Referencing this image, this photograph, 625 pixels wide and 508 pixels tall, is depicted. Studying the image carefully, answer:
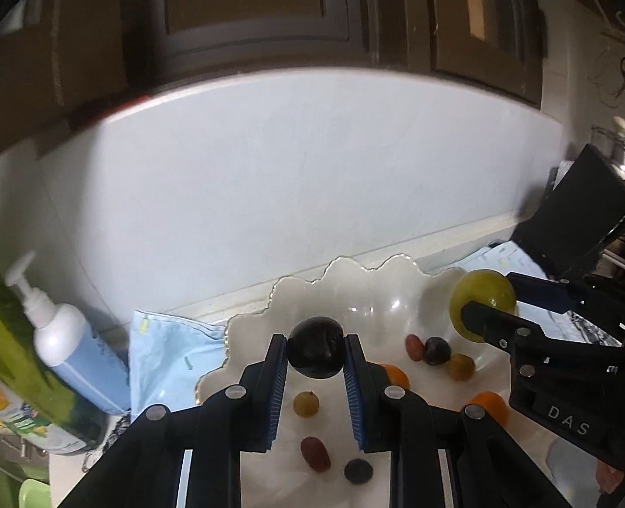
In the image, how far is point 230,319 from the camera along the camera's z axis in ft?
0.674

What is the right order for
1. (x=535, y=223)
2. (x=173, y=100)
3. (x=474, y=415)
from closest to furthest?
(x=474, y=415), (x=173, y=100), (x=535, y=223)

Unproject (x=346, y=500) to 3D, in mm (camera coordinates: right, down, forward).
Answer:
(25, 178, 132)

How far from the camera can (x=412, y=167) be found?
0.250m

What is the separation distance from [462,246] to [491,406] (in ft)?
0.784

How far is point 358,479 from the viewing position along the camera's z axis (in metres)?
0.142

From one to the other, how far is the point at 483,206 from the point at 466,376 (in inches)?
9.91

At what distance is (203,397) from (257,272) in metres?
0.129

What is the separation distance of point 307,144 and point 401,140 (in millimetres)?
94

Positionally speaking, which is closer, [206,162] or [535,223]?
[206,162]

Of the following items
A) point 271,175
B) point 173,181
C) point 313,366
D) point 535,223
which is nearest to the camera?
point 313,366

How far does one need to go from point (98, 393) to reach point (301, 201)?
258 mm

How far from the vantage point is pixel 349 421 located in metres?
0.190

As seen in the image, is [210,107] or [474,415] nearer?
[474,415]

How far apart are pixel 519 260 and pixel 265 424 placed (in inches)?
15.50

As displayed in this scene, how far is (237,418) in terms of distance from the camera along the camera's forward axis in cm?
6.6

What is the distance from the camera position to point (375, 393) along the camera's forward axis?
0.077m

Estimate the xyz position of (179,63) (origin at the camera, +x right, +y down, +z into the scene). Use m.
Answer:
(-0.154, -0.227, 0.227)

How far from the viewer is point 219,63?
241mm

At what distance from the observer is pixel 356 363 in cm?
9.4

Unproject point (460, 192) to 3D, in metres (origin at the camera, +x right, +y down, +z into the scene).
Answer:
(0.187, -0.080, 0.297)

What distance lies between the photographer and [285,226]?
0.237 meters
